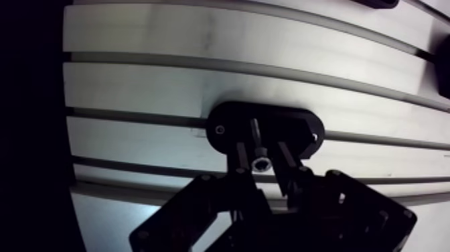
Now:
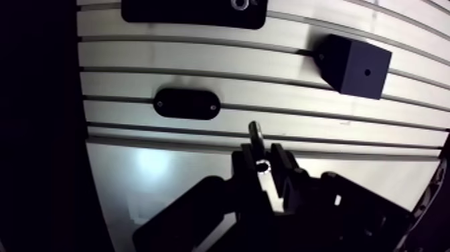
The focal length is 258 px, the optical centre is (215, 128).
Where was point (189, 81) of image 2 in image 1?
[274, 89]
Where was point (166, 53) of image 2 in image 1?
[237, 33]
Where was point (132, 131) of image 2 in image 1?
[156, 177]
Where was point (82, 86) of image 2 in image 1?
[65, 90]
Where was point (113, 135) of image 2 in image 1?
[120, 183]
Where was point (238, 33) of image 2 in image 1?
[355, 14]
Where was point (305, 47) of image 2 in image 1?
[428, 48]
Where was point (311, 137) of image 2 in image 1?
[413, 177]
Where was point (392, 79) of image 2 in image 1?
out of view
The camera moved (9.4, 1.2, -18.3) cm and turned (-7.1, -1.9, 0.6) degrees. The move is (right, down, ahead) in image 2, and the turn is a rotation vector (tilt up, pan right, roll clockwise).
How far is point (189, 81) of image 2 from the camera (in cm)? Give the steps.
In image 1: (274, 89)
Lens distortion: small
Corrected for the turn = (274, 89) rotated by (7.1, 1.9, -0.6) degrees = (284, 54)
Disparity in x = 284 − 189 = 95 px
Pixels from centre = 284 − 215 = 69 px
Depth = (focal length × move right − pixels from centre × move ahead) ÷ disparity = (258 × 9.4 − 69 × (-18.3)) ÷ 95 = (2425.2 − (-1262.7)) ÷ 95 = 3687.9 ÷ 95 = 38.8 cm
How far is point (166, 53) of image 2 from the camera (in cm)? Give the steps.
In image 1: (237, 33)
Lens distortion: too large to triangulate
Depth by eye ≈ 36.3 cm
